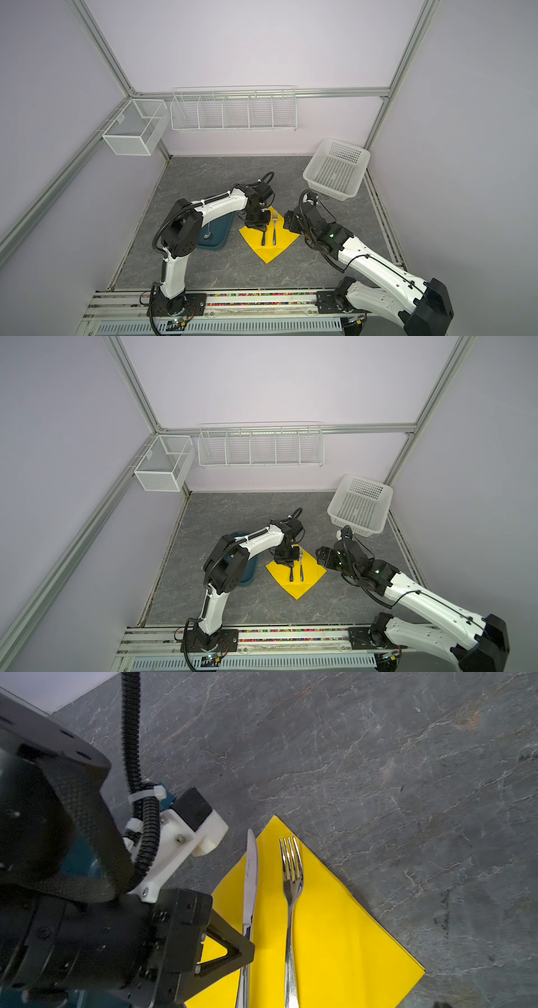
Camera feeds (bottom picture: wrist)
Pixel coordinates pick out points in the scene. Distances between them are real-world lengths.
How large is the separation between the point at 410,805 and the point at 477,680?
0.120 meters

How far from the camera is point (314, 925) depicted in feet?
0.833

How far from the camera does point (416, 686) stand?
267 mm

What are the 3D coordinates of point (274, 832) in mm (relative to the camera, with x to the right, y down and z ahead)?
(8, -7, 308)

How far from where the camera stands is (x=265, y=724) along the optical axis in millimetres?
360

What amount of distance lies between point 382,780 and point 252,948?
7.44 inches

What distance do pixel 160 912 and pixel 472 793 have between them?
0.248 m

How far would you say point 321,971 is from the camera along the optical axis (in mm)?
240

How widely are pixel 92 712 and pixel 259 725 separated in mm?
424

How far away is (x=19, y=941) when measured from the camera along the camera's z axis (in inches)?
5.93

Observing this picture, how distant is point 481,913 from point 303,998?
158 mm

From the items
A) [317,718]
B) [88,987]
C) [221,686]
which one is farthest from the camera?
[221,686]

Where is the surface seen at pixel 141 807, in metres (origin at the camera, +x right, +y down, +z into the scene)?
(-0.084, -0.020, 0.209)

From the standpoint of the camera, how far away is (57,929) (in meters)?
0.161

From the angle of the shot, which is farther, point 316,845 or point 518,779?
point 316,845

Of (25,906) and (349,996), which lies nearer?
(25,906)

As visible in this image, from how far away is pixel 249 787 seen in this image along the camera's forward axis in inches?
13.65

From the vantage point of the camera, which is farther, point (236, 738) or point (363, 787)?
point (236, 738)

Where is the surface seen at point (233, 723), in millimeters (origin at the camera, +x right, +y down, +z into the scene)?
(-43, -142, 392)

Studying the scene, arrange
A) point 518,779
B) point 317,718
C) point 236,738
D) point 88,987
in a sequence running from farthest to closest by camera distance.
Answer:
point 236,738 → point 317,718 → point 518,779 → point 88,987

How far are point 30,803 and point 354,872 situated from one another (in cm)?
21.5

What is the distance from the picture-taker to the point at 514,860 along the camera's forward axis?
0.188 m

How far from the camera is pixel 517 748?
0.678ft
